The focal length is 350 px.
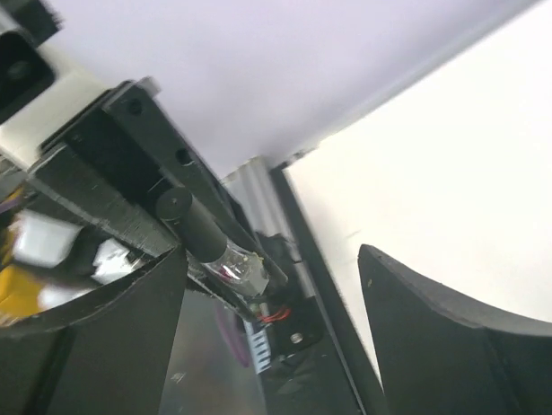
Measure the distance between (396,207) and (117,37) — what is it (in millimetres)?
493

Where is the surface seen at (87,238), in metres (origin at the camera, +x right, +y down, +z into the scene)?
(-0.262, 0.043, 0.483)

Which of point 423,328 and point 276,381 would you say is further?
point 276,381

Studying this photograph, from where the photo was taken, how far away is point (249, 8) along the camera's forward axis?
0.54 meters

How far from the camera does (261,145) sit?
735 millimetres

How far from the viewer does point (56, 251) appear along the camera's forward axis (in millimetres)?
429

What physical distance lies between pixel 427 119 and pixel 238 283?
54.0cm

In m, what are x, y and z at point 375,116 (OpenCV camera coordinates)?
(0.184, -0.169, 0.649)

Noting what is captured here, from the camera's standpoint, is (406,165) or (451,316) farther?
(406,165)

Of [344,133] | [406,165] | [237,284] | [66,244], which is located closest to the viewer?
[237,284]

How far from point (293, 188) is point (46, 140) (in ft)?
1.69

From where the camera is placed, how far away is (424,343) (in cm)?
8.3

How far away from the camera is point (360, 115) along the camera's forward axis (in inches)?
27.28

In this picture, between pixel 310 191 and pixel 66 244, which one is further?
pixel 310 191

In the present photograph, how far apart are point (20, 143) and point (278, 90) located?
1.732 feet

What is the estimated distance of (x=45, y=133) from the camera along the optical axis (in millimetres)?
176

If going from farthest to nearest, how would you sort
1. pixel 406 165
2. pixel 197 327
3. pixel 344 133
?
pixel 344 133, pixel 197 327, pixel 406 165

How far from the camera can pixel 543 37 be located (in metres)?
0.55

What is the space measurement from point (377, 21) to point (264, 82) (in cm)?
21.7

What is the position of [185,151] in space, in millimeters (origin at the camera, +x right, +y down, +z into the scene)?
(-47, -29, 182)

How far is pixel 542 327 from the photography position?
0.06 meters

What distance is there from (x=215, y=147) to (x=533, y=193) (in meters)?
0.54

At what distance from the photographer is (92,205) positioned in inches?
6.60
